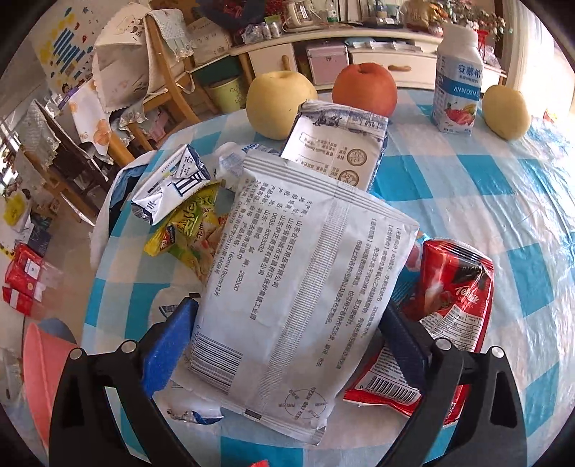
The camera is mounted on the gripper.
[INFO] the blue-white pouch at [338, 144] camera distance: 11.3 cm.
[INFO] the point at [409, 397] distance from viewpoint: 7.3 cm.
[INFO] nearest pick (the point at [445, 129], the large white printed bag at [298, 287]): The large white printed bag at [298, 287].
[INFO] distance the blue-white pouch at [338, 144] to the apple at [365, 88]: 12.5 cm.
